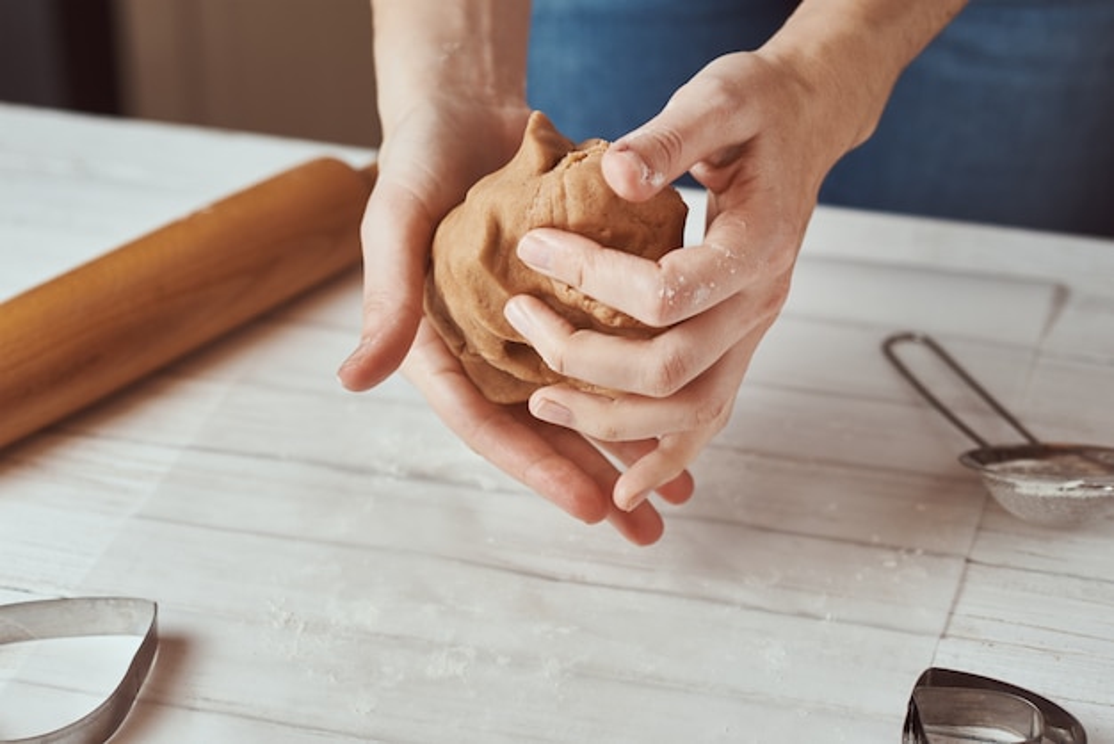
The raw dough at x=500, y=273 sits 756 millimeters from the camera.
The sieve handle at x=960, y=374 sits 918 millimeters from the camera.
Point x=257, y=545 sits 810 millimeters from the camera.
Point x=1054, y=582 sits 799 millimeters from the camera.
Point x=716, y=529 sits 827 millimeters from the camera.
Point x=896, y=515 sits 834 millimeters from the camera.
